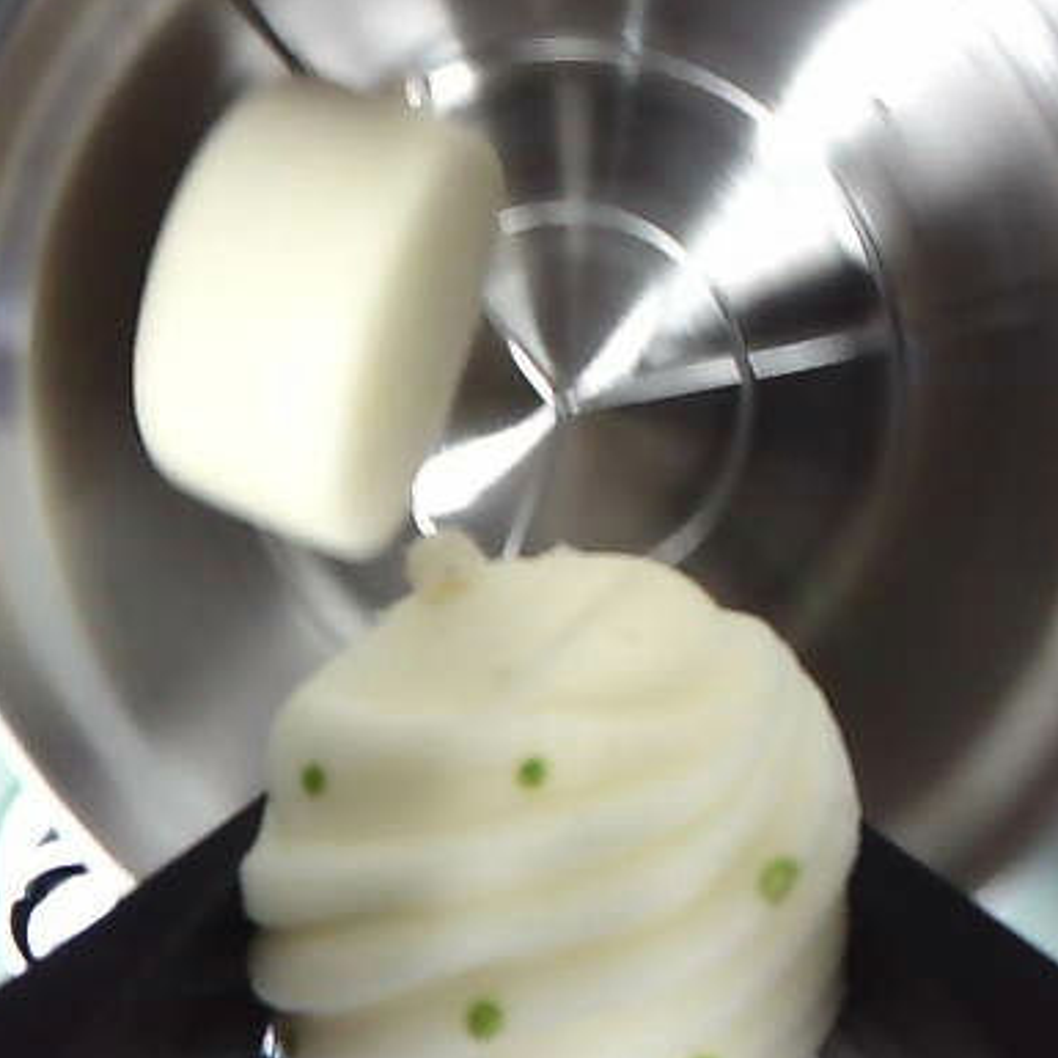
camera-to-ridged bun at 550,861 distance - 91 mm.
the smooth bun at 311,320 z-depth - 154 mm.
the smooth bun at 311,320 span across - 44 mm.
